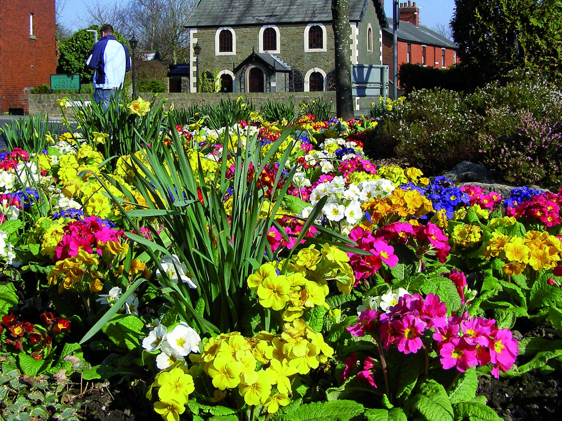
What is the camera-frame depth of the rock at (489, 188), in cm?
433.6
